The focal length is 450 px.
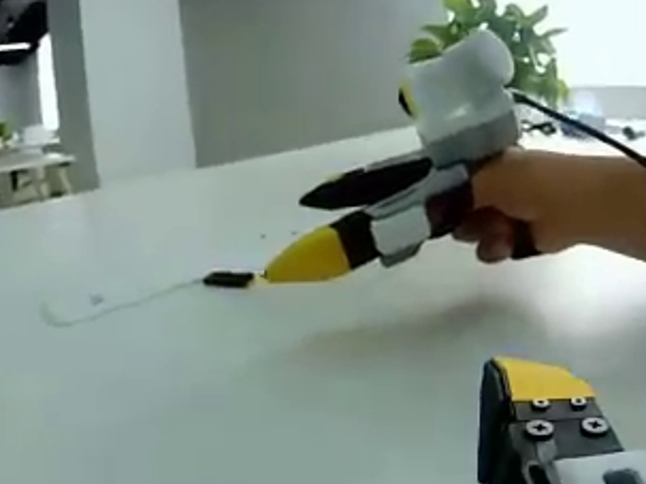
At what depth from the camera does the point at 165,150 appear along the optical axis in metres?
2.453

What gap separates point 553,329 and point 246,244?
1.008 ft

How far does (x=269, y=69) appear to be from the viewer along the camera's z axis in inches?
110.51

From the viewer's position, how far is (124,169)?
2.277 metres

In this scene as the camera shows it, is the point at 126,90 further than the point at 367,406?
Yes

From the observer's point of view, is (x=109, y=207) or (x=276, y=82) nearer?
(x=109, y=207)

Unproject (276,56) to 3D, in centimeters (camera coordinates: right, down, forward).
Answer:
(-27.8, -119.8, 275.4)

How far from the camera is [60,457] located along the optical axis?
0.158m

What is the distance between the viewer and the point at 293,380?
0.231m

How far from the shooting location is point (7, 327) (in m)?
0.264

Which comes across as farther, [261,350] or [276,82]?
[276,82]

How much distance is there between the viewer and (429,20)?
2.127m

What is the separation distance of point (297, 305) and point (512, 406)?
0.770ft

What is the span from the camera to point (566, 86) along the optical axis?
0.835 metres

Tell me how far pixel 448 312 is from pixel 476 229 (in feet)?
0.188

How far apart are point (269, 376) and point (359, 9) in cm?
250.5

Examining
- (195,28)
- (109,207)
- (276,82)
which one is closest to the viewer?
(109,207)

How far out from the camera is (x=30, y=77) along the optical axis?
3.848 meters

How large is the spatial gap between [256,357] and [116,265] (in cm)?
21.7

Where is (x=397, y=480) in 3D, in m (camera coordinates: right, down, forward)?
(0.034, 0.094, 0.160)

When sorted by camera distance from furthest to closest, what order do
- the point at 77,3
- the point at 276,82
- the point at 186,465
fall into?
1. the point at 276,82
2. the point at 77,3
3. the point at 186,465

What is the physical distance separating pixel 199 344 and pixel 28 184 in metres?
3.391

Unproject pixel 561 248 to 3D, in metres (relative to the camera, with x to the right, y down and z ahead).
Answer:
(0.158, 0.011, 0.268)
